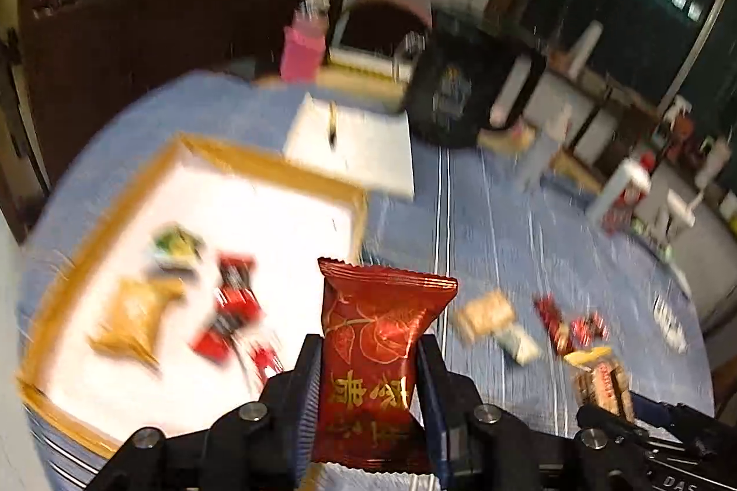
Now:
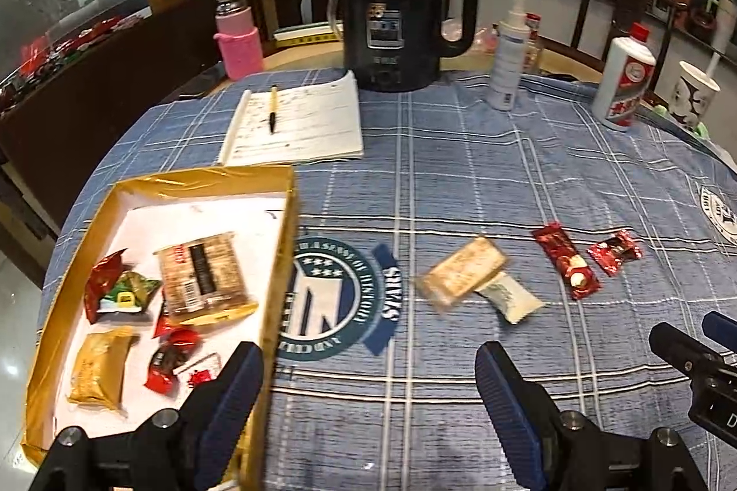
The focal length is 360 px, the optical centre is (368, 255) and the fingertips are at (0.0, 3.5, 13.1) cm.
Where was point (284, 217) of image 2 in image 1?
[350, 229]
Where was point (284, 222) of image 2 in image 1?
[351, 233]
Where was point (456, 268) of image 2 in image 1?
[480, 311]
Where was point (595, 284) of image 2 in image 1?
[572, 350]
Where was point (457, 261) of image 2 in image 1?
[481, 306]
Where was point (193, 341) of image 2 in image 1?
[253, 315]
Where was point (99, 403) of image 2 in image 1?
[130, 354]
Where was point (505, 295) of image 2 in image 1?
[517, 342]
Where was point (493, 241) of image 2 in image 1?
[507, 298]
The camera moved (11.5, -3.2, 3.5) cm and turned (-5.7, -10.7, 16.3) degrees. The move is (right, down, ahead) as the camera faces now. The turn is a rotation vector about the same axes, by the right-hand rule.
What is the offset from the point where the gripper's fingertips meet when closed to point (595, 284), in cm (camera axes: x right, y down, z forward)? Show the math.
Same point in image 1: (572, 350)
Lens distortion: too large to triangulate
Depth by eye ≈ 28.7 cm
Right of the camera ≈ 21.3 cm
Down from the camera ≈ 2.8 cm
From the fingertips = (right, down, depth) - fingertips = (21.3, 2.8, 28.7) - (0.0, 3.5, 13.1) = (21.3, -0.7, 15.6) cm
If I closed now, would that point be between the fingertips? no
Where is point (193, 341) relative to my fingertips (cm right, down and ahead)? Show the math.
Same point in image 1: (253, 315)
Lens distortion: too large to triangulate
Depth by eye ≈ 25.6 cm
Right of the camera ≈ -13.9 cm
Down from the camera ≈ 6.8 cm
From the fingertips = (right, down, depth) - fingertips = (-13.9, 6.8, 25.6) - (0.0, 3.5, 13.1) = (-13.9, 3.3, 12.5) cm
If I closed now, would that point be between the fingertips? no
